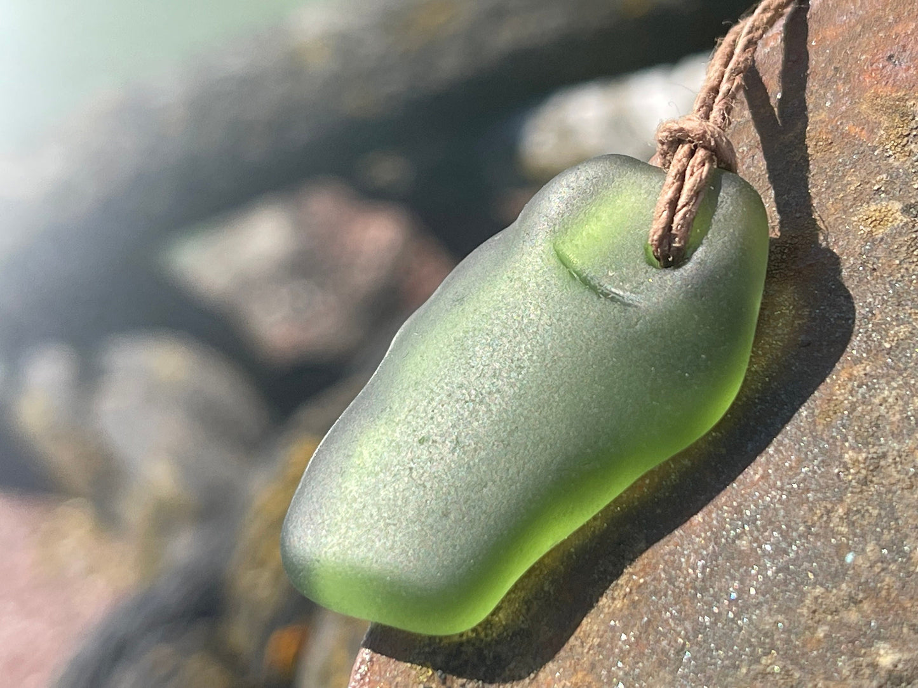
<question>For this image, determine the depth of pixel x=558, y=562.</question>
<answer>57 millimeters</answer>
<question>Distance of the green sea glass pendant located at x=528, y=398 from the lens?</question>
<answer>54 millimeters</answer>
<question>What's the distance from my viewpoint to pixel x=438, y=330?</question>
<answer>58 millimeters</answer>
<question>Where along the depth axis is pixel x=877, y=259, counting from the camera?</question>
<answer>58 millimeters</answer>
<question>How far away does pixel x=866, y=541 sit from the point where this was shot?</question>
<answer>52 millimeters</answer>
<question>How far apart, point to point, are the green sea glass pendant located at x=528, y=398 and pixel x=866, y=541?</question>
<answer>22 millimeters</answer>
